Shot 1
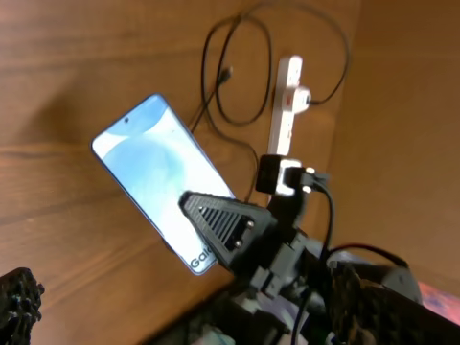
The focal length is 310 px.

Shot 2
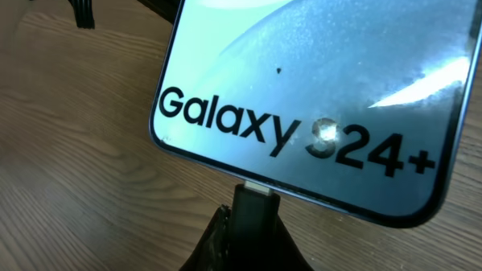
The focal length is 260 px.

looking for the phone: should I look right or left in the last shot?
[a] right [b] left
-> [a]
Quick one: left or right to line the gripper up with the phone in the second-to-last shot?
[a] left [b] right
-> [a]
